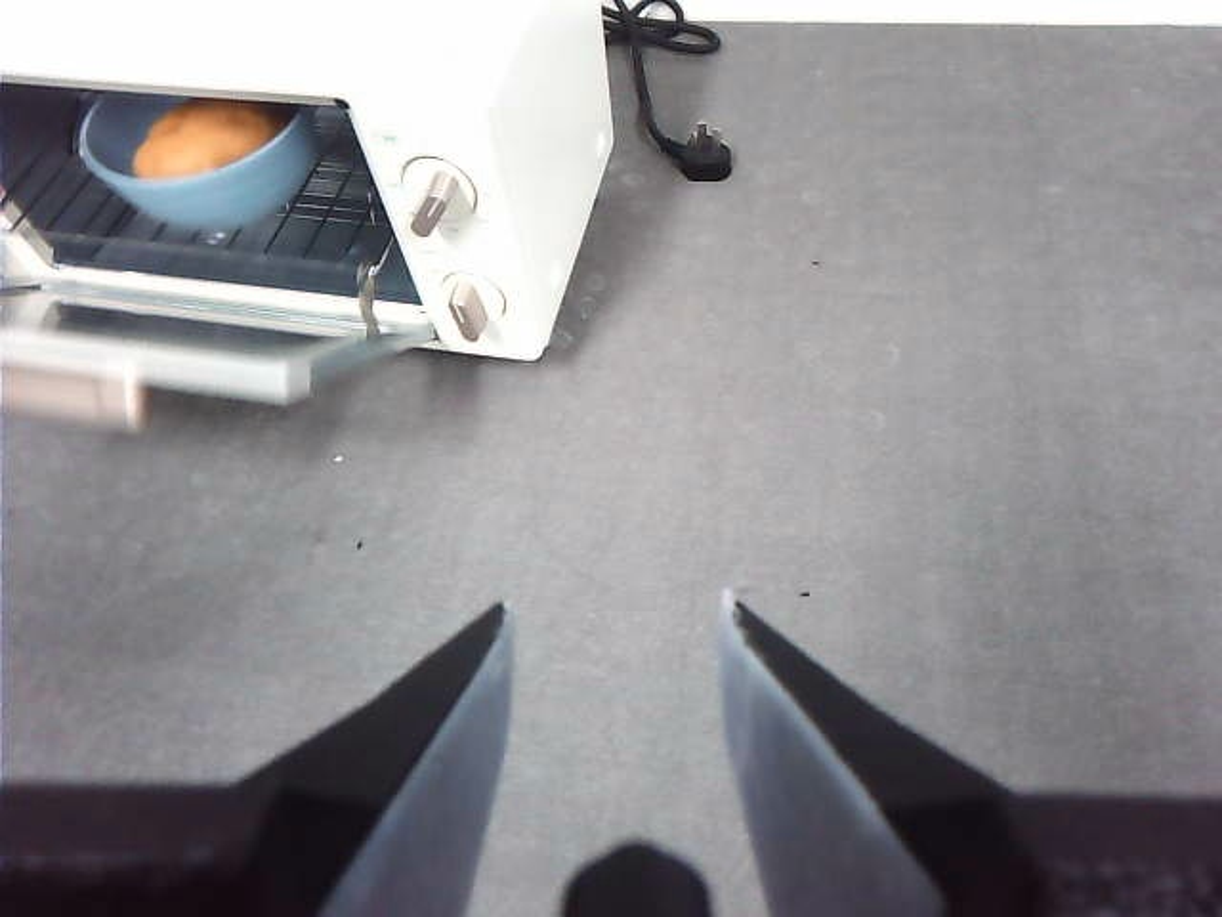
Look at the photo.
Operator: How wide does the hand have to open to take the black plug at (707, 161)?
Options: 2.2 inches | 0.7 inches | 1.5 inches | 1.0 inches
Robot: 1.5 inches
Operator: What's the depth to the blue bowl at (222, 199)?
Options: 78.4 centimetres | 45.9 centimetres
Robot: 45.9 centimetres
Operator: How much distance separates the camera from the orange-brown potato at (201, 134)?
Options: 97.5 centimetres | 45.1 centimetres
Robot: 45.1 centimetres
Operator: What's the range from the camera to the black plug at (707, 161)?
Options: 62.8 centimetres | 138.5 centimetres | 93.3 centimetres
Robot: 62.8 centimetres
